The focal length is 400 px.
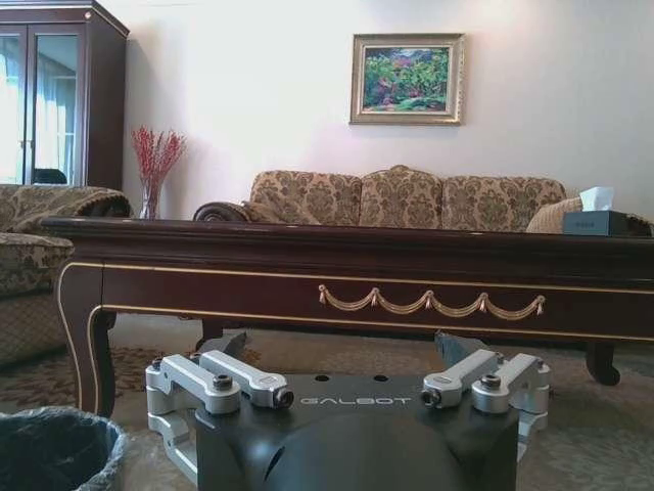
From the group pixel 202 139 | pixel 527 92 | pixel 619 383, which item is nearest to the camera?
pixel 619 383

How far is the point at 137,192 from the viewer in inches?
124.22

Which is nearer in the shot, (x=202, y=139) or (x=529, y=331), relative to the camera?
(x=529, y=331)

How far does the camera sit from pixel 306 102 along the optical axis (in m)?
2.99

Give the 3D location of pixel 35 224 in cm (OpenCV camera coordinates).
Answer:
(-109.0, -9.0, 151.0)

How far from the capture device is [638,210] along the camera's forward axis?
267.5cm

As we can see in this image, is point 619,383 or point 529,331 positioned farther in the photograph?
point 619,383

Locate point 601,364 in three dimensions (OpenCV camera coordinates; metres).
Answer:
(1.022, 0.426, 1.446)

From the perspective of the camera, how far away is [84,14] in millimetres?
2729

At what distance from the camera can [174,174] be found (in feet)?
10.26

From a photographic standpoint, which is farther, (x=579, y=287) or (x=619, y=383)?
(x=619, y=383)

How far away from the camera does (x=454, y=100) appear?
9.337ft

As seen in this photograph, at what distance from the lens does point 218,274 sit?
867mm

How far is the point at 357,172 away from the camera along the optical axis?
295.6 cm

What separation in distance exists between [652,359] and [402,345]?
1.12 m

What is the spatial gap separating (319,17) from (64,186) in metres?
2.21

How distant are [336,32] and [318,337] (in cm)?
226.3

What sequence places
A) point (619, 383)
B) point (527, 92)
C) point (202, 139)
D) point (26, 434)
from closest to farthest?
point (26, 434), point (619, 383), point (527, 92), point (202, 139)

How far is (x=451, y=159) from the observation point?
9.406 ft

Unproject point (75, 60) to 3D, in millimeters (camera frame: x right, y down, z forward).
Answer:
(-1739, -1322, 2798)

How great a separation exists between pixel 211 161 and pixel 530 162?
7.690ft

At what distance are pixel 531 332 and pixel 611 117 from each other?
2.70 metres

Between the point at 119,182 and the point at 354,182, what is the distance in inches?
72.61
